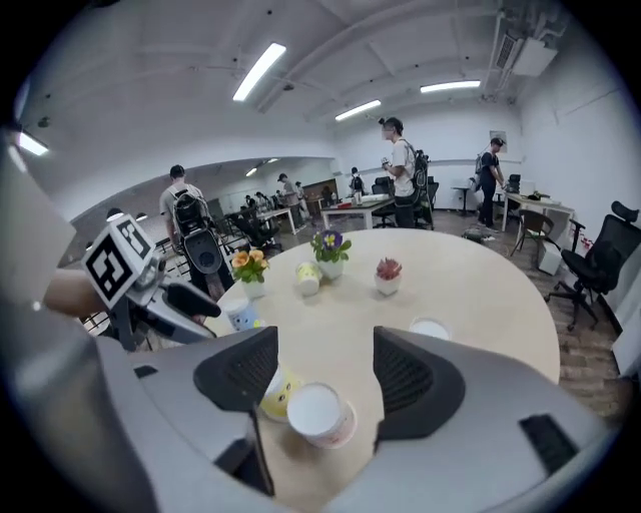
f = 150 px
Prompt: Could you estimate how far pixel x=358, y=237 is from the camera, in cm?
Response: 78 centimetres

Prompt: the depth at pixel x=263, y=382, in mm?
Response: 66 millimetres

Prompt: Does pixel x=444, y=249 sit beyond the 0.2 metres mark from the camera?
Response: yes

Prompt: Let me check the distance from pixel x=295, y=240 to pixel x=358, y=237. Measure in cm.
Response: 295 centimetres

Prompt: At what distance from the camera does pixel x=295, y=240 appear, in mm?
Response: 3582 millimetres

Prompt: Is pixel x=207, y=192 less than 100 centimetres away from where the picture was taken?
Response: no

